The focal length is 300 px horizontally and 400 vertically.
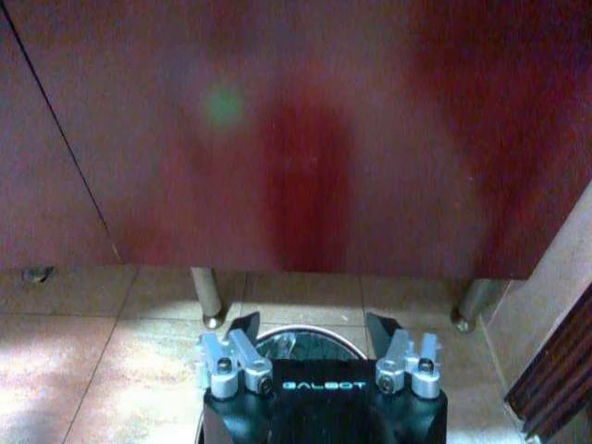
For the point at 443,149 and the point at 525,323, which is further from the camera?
the point at 525,323

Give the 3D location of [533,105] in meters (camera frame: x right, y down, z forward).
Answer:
(0.299, -0.118, 0.382)

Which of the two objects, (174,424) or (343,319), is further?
(343,319)

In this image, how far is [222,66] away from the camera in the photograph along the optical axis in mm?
367

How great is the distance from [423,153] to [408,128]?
0.04 meters

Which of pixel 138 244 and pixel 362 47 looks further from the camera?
pixel 138 244

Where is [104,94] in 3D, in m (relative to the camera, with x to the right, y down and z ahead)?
(-0.255, -0.132, 0.390)

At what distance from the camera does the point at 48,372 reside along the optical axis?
2.204 ft

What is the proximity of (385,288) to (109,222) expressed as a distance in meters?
0.62

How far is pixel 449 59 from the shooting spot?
35.5cm

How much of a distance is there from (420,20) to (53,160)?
526 mm

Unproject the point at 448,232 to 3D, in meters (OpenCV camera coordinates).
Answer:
(0.247, 0.005, 0.498)

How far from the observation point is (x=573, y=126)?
1.295ft

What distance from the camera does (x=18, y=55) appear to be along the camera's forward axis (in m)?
0.37

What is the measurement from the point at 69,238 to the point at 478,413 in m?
0.82

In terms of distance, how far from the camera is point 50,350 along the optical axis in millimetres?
701

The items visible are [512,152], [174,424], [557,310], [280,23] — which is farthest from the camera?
[174,424]

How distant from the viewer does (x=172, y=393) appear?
2.097 ft

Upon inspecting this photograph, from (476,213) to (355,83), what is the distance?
263mm

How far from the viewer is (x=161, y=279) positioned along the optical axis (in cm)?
79.8

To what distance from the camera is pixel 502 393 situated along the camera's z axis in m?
0.62

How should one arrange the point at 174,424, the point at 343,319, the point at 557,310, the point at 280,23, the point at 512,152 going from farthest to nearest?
the point at 343,319, the point at 174,424, the point at 557,310, the point at 512,152, the point at 280,23

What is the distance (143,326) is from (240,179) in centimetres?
46.3
